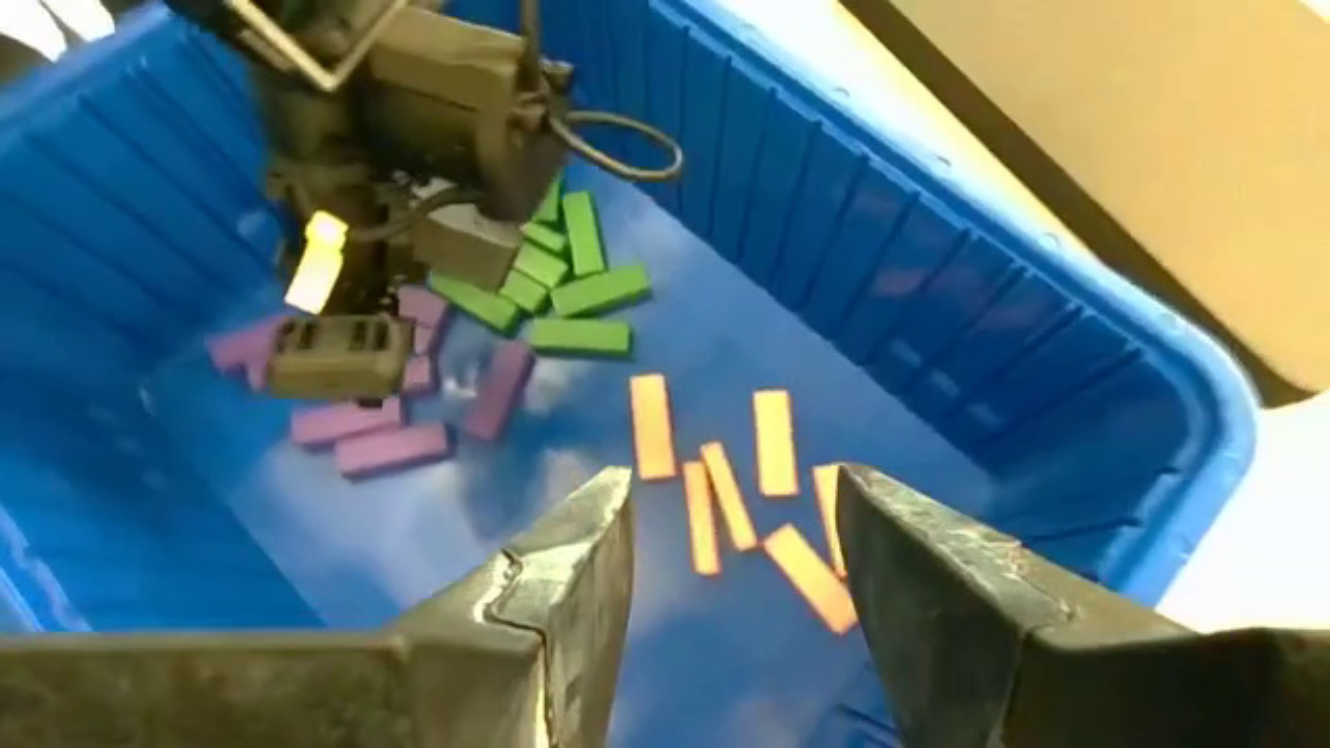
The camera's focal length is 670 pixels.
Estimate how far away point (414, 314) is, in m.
0.53
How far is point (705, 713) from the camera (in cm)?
42.6
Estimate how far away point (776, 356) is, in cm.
51.6
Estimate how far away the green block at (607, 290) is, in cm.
51.3
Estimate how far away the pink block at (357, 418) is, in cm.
46.7
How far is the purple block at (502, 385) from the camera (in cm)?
50.9
